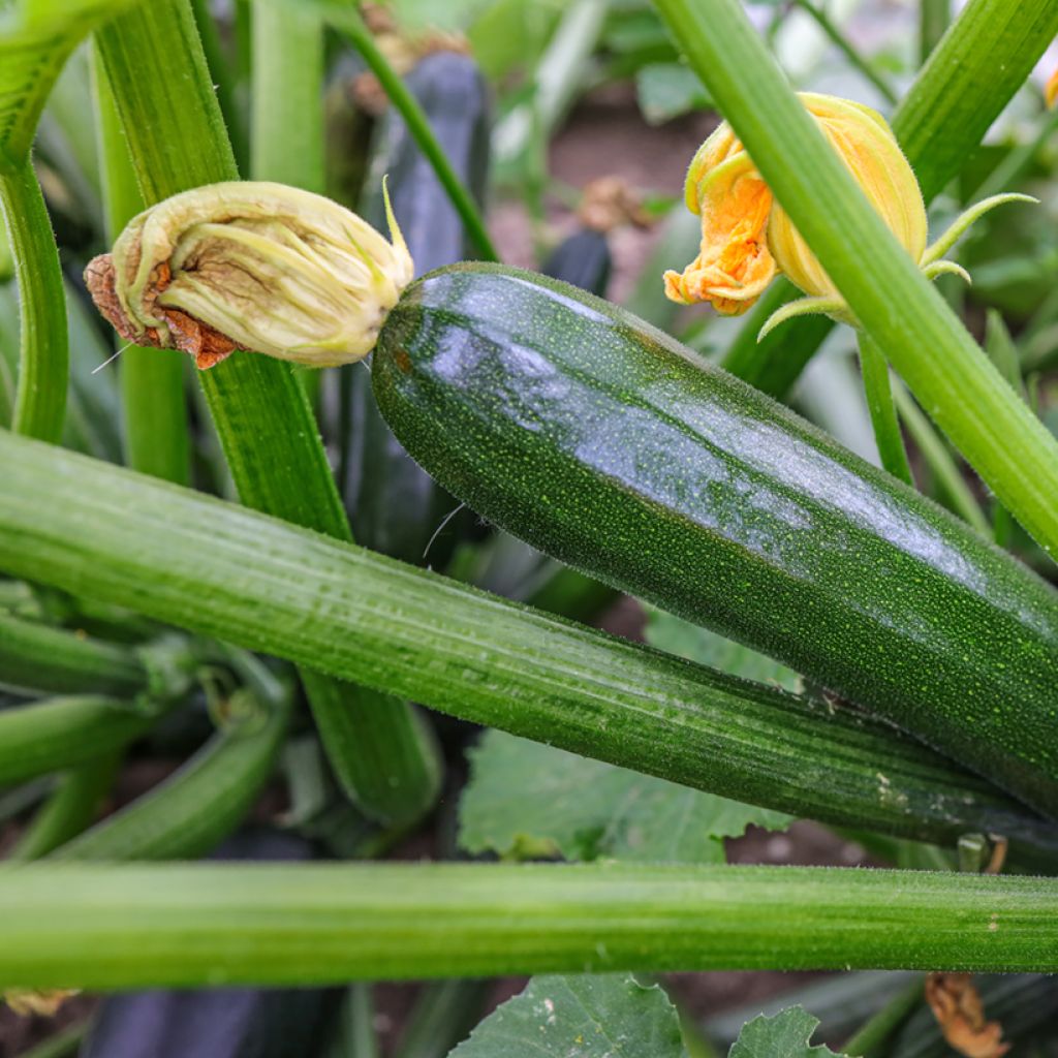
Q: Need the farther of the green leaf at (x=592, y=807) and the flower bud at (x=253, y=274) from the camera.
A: the green leaf
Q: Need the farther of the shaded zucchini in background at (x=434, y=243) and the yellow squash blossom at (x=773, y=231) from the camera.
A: the shaded zucchini in background
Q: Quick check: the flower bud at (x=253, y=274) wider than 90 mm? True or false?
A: false
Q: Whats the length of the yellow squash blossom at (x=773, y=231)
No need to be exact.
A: 89 mm
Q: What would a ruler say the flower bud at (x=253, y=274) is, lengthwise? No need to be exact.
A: 75 mm
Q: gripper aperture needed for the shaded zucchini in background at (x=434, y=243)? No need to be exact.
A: 55 mm
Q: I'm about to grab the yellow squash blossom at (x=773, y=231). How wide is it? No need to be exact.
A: 52 mm
